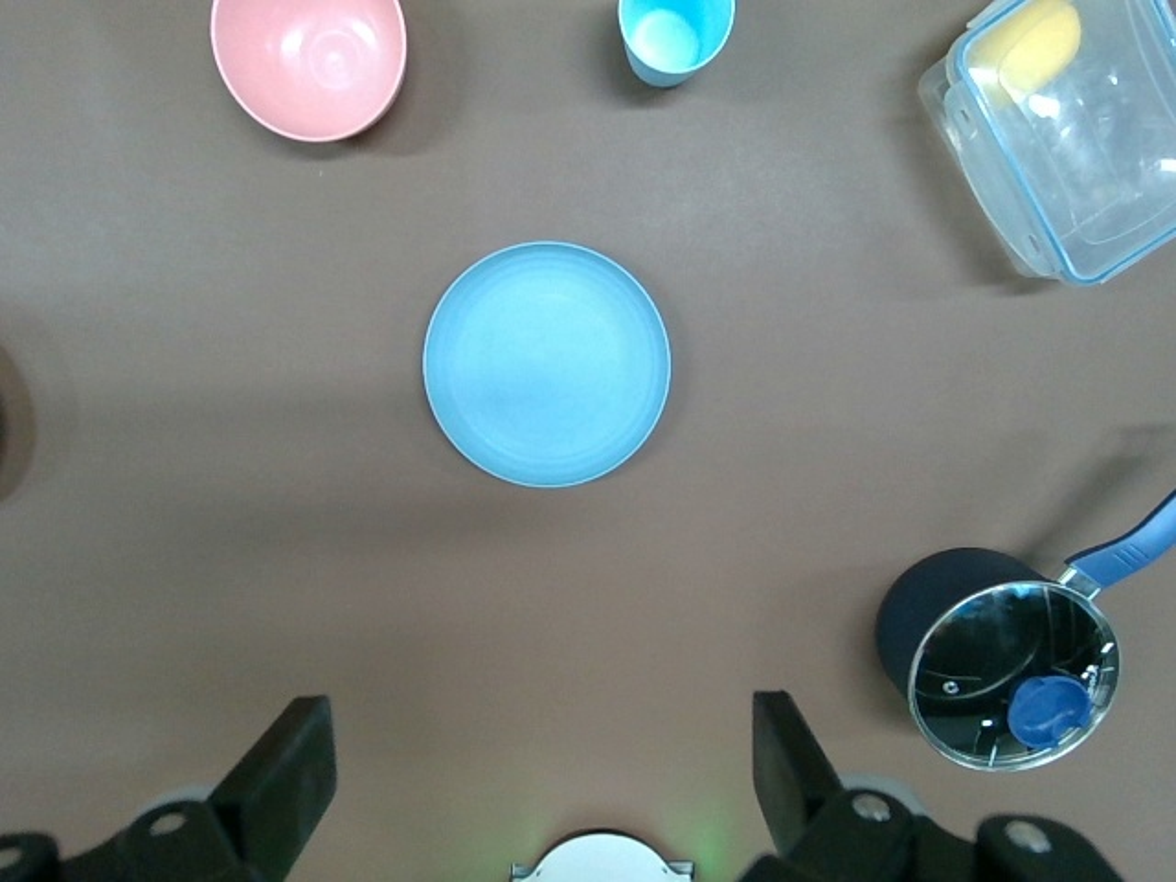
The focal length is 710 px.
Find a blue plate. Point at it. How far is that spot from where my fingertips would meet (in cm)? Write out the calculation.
Where the fingertips would meet: pixel (545, 702), depth ≈ 16.4 cm
Blue plate: pixel (544, 340), depth ≈ 58.6 cm
Forward = object depth - fingertip depth = 58.6 - 16.4 = 42.2 cm
Right of the fingertips ≈ -2.8 cm
Down from the fingertips ≈ -14.5 cm
Straight-line distance = sqrt(forward^2 + right^2 + down^2) = sqrt(42.2^2 + (-2.8)^2 + (-14.5)^2) = 44.7 cm
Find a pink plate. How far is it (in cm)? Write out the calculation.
Location: (313, 68)
Edges: (221, 70), (403, 70)
Span in pixels = 403 - 221 = 182 px
True span ≈ 13.0 cm
Depth = focal length * true span / span in pixels = 710 * 13.0 / 182 = 50.7 cm
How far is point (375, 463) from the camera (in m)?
0.612
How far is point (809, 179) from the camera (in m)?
0.561
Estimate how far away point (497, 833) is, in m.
0.697
